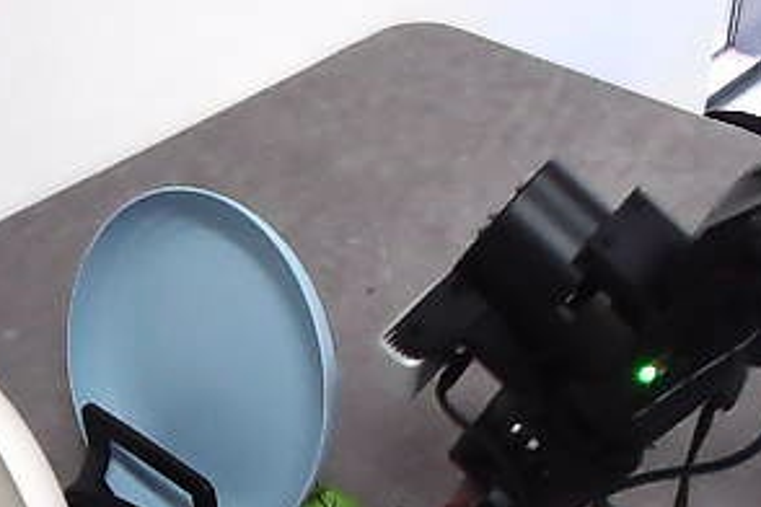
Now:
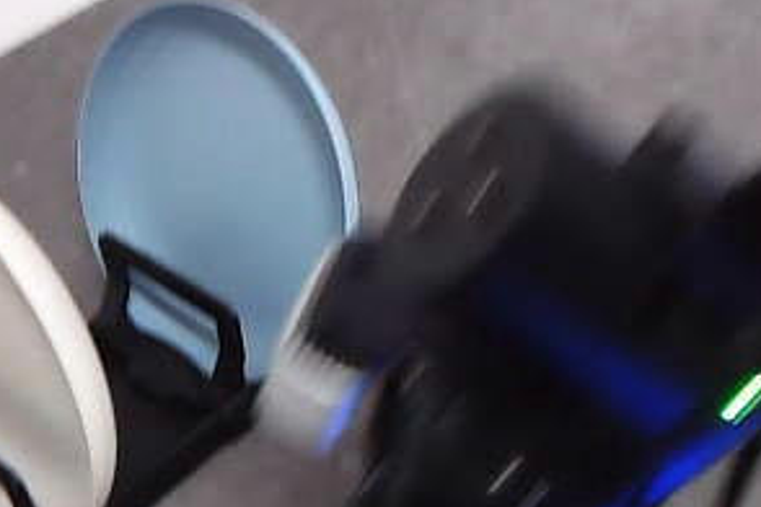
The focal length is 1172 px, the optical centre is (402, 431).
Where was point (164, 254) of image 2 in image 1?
[144, 425]
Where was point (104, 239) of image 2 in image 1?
[87, 407]
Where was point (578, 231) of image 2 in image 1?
moved
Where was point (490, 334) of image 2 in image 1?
moved
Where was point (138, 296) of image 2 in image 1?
[117, 464]
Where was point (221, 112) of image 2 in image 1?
[207, 292]
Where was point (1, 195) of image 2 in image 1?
out of view
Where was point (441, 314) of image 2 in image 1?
moved
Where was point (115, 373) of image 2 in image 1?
out of view
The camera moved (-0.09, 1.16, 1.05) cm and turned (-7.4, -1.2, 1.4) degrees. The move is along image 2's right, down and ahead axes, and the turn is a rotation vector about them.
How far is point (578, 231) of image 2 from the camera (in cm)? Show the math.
Same point in image 1: it moved, so can't triangulate
Depth by eye ≈ 26.9 cm
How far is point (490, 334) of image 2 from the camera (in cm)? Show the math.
Same point in image 1: it moved, so can't triangulate
Depth by eye ≈ 28.6 cm
